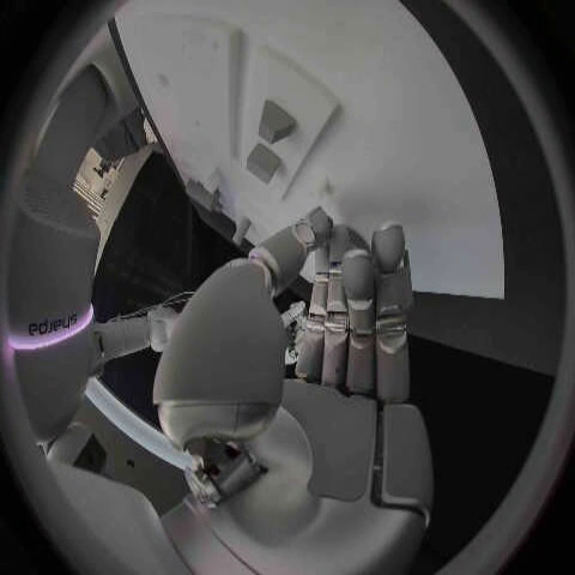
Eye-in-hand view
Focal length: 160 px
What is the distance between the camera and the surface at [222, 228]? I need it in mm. 531
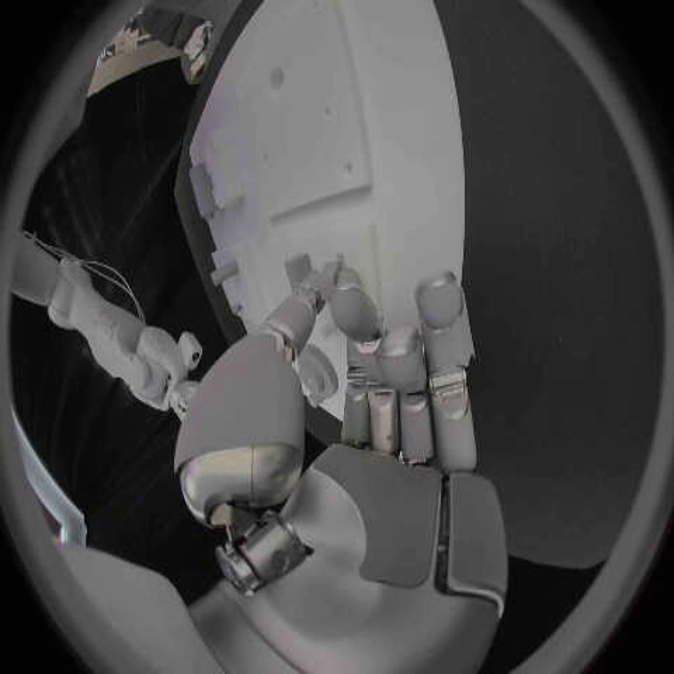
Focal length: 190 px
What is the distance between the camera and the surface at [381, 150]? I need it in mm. 84
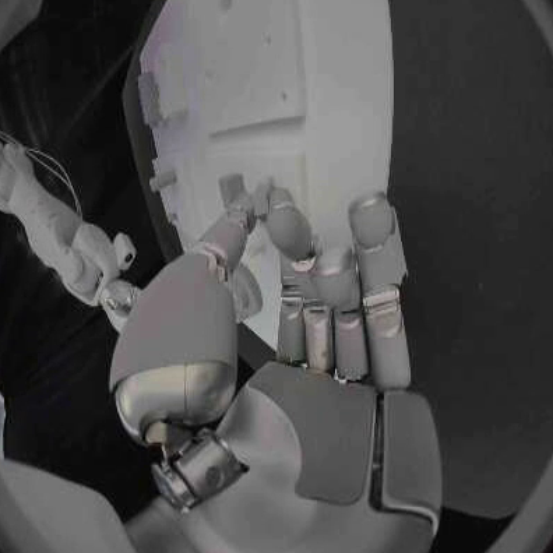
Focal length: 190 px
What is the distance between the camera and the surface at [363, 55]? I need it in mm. 61
